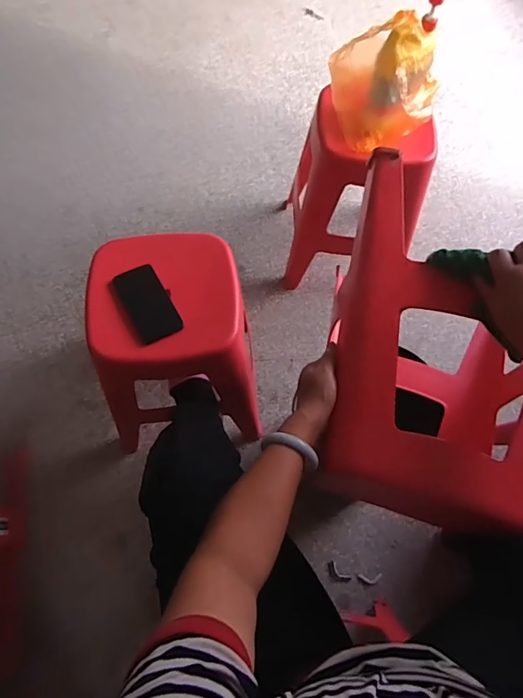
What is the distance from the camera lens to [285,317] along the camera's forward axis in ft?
4.403

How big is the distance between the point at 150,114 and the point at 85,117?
271mm

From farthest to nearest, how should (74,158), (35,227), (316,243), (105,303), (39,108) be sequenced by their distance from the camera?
(39,108), (74,158), (35,227), (316,243), (105,303)

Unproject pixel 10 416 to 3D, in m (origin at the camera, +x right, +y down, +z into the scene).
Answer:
(-0.682, 0.184, 1.185)

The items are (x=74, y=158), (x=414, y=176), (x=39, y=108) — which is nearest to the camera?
(x=414, y=176)

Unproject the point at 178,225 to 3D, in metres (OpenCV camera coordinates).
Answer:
(-0.283, -0.419, 1.479)

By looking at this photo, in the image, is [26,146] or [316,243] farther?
[26,146]

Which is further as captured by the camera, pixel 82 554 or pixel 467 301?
pixel 82 554

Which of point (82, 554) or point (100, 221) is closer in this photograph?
point (82, 554)

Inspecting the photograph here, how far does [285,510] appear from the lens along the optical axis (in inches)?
19.60

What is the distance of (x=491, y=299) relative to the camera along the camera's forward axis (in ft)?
1.778

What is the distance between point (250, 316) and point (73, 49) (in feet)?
4.985

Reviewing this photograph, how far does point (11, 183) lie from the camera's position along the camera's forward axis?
5.078ft

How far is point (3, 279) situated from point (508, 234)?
1672mm

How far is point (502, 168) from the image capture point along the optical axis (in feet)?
5.368

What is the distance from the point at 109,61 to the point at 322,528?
198.1 cm

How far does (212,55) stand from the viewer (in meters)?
1.824

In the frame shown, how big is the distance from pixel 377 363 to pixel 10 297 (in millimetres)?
1218

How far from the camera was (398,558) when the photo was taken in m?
1.068

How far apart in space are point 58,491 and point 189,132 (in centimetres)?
133.2

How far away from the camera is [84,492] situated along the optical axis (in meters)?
1.048

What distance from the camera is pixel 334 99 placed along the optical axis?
0.976m

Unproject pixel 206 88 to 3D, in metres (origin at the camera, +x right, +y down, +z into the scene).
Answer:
(-0.222, -1.045, 1.749)
